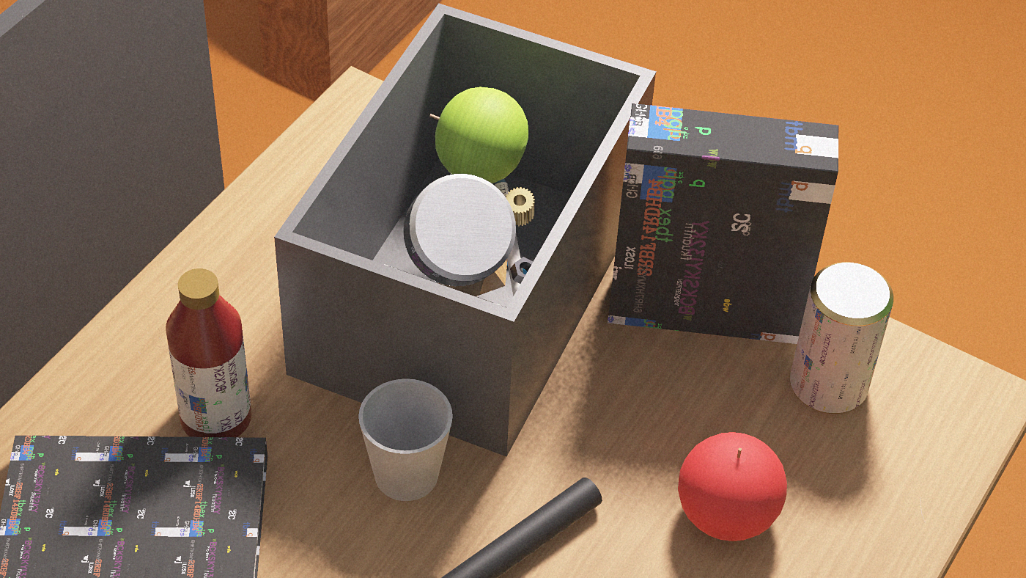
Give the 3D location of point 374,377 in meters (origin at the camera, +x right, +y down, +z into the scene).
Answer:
(-0.111, 0.071, 1.558)

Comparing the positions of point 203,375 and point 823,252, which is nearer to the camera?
point 203,375

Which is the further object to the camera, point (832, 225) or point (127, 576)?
point (832, 225)

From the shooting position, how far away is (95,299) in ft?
6.58

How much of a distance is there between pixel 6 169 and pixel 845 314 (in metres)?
0.78

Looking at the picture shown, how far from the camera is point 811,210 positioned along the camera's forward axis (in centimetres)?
152.4

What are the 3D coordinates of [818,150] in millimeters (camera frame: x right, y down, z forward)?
(237, -107, 1503)

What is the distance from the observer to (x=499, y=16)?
10.588 ft

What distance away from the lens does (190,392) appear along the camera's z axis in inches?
59.52

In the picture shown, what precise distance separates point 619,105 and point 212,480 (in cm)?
46.7

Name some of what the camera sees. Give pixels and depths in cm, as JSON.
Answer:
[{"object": "can", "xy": [459, 229], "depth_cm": 150.4}, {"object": "box", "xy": [721, 221], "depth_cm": 154.6}]

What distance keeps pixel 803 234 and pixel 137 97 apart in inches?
28.33

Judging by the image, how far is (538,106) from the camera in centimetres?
168.8

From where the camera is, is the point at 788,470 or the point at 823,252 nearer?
the point at 788,470

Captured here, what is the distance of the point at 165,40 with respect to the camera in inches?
75.18

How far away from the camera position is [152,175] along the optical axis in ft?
6.55

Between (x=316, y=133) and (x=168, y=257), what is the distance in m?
0.20

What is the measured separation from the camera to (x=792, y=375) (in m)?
1.61
